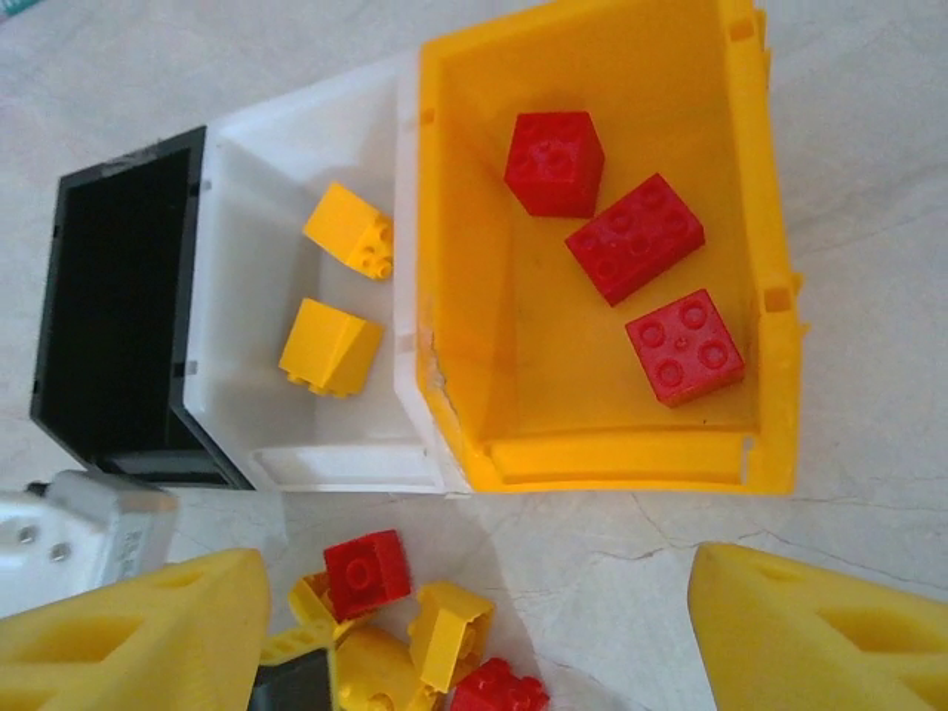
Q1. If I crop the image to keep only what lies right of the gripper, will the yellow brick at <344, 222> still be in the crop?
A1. no

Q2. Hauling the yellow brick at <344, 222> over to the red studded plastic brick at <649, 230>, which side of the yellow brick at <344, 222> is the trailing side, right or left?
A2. left

